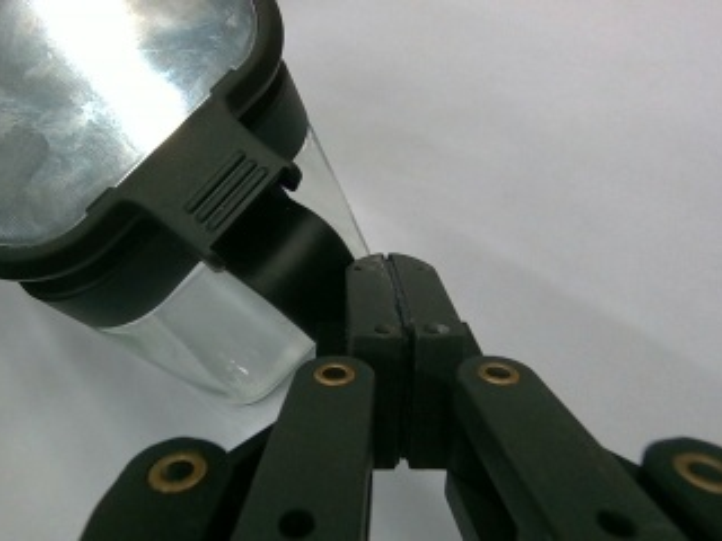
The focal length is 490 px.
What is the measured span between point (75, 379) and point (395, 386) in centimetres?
15.7

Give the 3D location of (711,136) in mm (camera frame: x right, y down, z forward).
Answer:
(114, -44, 162)

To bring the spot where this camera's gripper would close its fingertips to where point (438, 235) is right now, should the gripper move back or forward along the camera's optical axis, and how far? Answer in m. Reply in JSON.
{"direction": "forward", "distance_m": 0.058}

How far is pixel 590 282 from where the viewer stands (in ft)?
0.484

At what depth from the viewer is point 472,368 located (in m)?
0.072

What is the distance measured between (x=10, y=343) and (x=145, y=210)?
16.5 cm

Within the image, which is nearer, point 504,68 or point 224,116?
point 224,116

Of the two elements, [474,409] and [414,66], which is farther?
[414,66]

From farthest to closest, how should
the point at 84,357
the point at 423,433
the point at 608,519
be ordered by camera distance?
the point at 84,357
the point at 423,433
the point at 608,519

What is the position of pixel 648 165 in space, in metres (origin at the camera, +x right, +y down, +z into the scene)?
(0.094, -0.034, 0.163)

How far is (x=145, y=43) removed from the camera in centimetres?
9.7

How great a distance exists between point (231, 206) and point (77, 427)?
135 mm

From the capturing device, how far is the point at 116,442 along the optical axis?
163 millimetres

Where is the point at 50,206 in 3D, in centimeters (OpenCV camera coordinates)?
(-5.8, -1.2, 8.9)

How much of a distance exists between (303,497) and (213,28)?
0.297 feet

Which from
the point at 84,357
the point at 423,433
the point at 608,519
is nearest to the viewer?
the point at 608,519

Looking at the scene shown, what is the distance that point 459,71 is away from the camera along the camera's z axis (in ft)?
0.697

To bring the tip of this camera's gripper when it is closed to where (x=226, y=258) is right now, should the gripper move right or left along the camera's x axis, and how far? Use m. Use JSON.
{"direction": "left", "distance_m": 0.030}

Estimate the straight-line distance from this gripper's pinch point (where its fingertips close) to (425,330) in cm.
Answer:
3.6

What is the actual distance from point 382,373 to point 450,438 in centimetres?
1.5

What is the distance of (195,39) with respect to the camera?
98mm

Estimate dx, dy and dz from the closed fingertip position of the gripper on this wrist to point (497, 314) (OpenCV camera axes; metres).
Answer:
(0.036, 0.007, 0.038)

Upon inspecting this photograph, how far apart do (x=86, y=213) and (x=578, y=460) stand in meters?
0.087

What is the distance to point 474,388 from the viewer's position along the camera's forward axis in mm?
68

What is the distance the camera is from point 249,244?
0.090 metres

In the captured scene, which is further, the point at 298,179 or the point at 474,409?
the point at 298,179

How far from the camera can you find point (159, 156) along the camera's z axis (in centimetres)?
9.0
